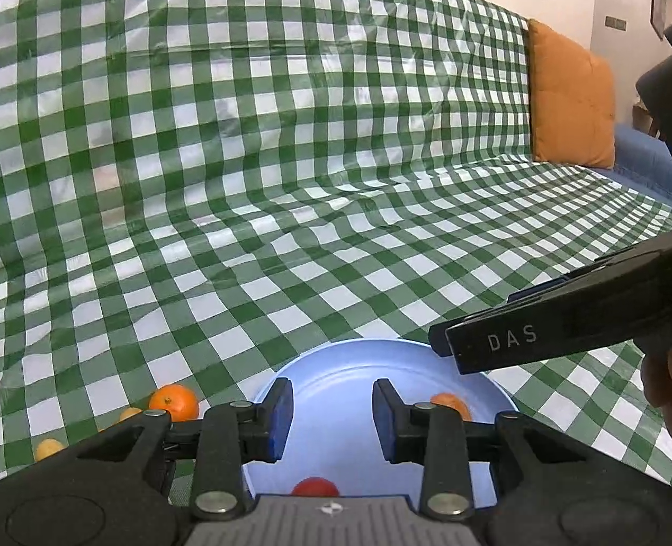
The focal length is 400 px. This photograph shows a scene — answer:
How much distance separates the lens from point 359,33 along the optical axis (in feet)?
1.947

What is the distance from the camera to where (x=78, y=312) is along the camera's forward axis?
34.8cm

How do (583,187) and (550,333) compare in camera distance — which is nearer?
(550,333)

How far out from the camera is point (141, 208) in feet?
1.571

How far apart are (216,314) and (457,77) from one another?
28.10 inches

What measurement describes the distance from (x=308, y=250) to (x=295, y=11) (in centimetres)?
39.0

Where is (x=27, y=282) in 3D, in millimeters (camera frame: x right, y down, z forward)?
(-384, 6, 380)

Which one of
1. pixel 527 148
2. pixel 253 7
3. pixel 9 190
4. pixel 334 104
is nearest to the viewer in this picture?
pixel 9 190

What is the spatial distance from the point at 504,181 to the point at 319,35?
1.565 ft

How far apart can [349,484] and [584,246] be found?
22.46 inches

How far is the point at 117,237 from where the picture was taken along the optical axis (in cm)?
46.4

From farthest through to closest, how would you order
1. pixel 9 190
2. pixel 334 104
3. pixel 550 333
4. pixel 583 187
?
pixel 583 187 > pixel 334 104 > pixel 9 190 > pixel 550 333

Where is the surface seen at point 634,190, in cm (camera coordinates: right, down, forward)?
(88.2, -25.6, 90.2)

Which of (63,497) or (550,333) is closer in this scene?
(63,497)

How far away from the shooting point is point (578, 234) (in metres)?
0.606

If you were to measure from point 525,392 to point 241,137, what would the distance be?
485mm

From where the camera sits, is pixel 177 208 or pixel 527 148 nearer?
pixel 177 208

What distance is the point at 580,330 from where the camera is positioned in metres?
0.109

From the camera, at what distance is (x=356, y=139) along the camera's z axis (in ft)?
2.144

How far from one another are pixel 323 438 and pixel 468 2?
0.946 m

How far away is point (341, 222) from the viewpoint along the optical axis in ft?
1.749

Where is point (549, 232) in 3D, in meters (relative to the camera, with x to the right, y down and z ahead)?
(0.365, -0.073, 0.602)

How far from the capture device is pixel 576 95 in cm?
93.5
